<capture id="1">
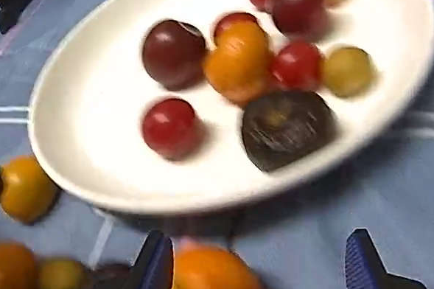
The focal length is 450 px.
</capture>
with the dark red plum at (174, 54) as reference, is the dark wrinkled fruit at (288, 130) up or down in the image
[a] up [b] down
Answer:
b
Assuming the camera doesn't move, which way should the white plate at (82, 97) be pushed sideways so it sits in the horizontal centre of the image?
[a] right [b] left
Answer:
a
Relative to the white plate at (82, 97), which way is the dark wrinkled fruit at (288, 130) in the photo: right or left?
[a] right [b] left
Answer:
a
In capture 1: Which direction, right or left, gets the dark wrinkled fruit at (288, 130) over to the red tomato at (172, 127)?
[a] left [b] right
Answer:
a
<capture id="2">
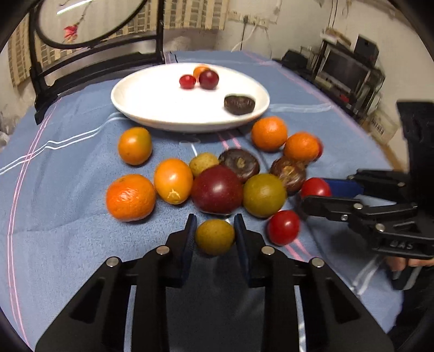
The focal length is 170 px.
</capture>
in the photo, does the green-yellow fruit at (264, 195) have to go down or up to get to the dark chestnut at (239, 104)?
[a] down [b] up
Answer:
b
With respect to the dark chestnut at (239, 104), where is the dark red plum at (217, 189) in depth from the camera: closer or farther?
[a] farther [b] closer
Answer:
b
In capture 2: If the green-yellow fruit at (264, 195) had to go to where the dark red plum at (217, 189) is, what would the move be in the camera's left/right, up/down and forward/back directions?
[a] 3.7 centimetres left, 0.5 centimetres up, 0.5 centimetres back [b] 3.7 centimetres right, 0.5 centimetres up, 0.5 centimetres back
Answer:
a
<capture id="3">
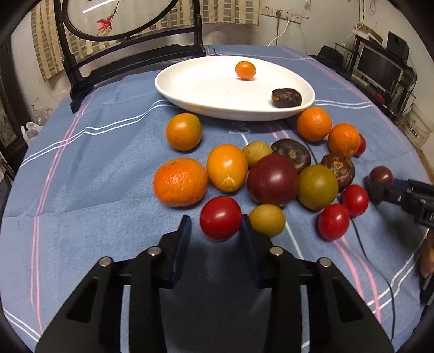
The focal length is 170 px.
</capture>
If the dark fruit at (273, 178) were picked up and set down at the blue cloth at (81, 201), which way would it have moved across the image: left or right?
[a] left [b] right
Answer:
a
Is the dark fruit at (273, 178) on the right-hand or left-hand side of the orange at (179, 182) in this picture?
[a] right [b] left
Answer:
a
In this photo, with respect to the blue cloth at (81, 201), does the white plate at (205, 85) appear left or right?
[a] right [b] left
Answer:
a
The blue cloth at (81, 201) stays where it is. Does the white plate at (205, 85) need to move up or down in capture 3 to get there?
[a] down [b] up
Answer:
a
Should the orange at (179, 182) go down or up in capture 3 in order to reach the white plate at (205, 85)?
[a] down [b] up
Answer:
b
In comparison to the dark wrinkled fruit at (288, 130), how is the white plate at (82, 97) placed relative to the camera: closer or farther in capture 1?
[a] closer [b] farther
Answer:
b
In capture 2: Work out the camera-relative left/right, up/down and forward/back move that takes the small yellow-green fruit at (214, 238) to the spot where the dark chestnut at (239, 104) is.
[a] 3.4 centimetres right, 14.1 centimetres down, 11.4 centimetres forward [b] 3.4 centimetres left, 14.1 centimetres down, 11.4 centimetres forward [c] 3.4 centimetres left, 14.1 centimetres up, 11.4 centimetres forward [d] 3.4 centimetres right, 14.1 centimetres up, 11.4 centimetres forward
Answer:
d
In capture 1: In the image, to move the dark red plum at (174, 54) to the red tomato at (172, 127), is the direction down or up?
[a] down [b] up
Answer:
a
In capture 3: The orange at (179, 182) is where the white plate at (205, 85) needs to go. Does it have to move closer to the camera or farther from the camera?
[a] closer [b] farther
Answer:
a
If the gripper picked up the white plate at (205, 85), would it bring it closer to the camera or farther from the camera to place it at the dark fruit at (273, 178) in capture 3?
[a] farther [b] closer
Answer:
b
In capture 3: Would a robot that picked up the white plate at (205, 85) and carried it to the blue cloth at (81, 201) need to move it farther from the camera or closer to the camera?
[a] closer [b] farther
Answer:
a
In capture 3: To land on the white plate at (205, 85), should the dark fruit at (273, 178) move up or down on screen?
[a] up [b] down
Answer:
a
